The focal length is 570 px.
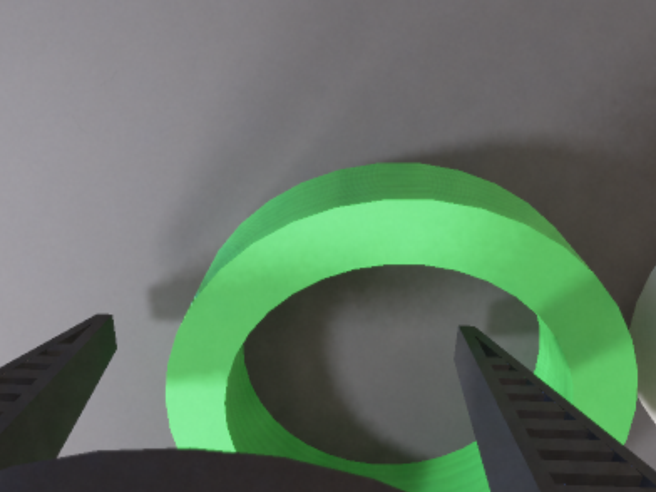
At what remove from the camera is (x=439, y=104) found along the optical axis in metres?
0.120

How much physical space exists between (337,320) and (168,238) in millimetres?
46

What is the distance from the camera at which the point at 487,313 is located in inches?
5.54

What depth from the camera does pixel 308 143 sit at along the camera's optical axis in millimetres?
125

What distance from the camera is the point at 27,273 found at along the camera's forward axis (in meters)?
0.140

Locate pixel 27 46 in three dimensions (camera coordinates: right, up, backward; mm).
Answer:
(-62, 41, -118)

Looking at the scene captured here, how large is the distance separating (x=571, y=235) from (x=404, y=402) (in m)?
0.061

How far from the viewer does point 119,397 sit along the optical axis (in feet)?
0.510

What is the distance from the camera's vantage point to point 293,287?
11.2 centimetres

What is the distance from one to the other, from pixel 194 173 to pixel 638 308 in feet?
0.359

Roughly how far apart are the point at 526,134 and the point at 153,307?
0.097 metres

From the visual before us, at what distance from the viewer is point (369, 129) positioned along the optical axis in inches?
4.84

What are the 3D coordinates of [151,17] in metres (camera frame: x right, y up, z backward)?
(-0.035, 0.046, -0.115)

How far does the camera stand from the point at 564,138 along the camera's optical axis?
0.122m

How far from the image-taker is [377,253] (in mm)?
108

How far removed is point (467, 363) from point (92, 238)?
91mm

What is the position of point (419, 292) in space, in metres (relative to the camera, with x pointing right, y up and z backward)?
(0.022, -0.011, -0.139)
